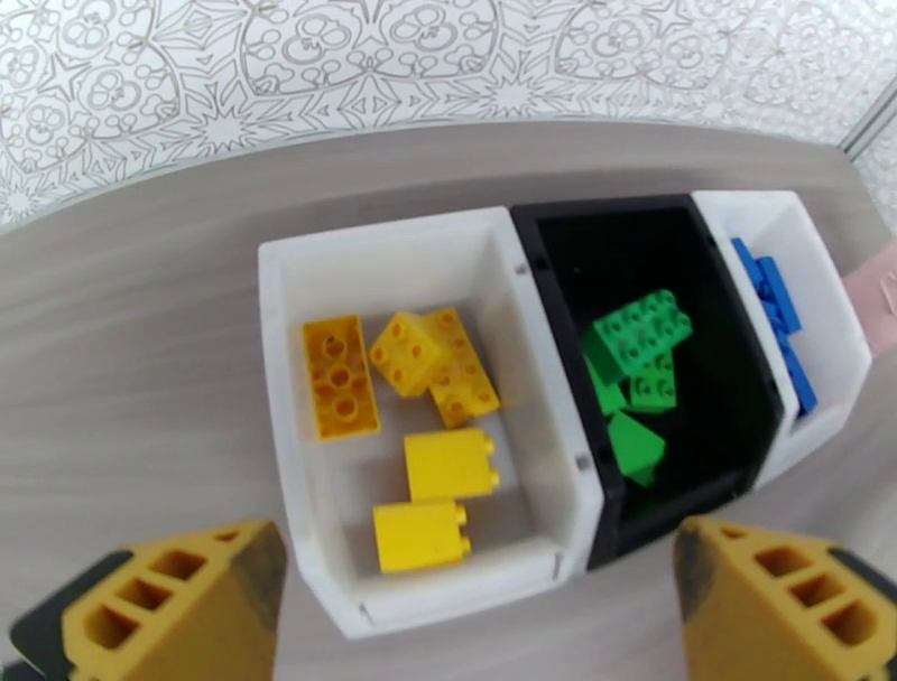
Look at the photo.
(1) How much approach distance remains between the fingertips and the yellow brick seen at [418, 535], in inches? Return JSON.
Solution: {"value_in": 2.9}
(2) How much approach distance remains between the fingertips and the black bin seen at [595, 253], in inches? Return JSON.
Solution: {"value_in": 7.9}
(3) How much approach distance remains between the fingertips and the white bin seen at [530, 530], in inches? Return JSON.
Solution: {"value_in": 3.9}
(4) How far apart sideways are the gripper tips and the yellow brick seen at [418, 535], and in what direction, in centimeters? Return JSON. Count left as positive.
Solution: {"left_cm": 2.6}
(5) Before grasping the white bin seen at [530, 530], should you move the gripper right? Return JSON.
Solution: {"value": true}
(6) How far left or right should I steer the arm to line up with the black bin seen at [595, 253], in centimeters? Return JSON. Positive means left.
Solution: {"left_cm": -7.3}
